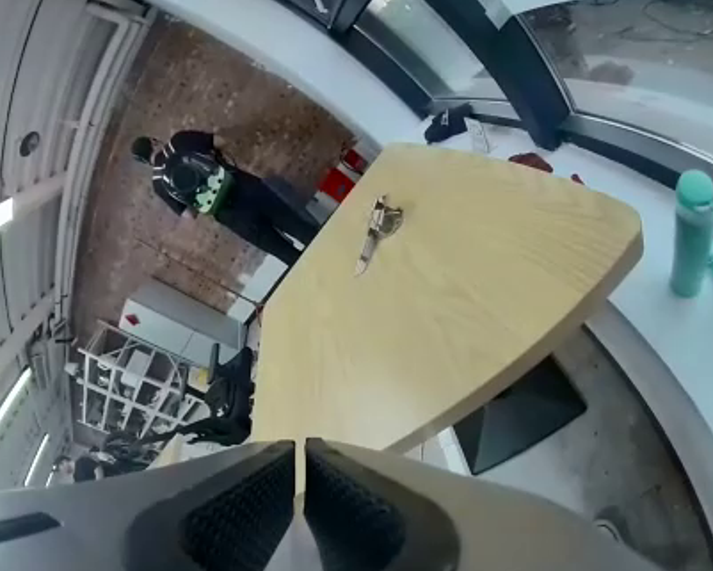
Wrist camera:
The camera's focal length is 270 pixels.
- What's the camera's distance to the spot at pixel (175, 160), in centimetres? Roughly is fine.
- 146 centimetres.
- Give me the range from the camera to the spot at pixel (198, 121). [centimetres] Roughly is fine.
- 221 centimetres.
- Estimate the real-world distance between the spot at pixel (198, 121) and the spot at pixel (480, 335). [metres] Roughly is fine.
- 3.10 metres.
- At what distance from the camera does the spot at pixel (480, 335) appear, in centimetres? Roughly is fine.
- 25 centimetres.
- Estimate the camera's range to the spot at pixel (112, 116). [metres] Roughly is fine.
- 1.87 metres.
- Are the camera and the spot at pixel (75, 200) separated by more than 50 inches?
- Yes.
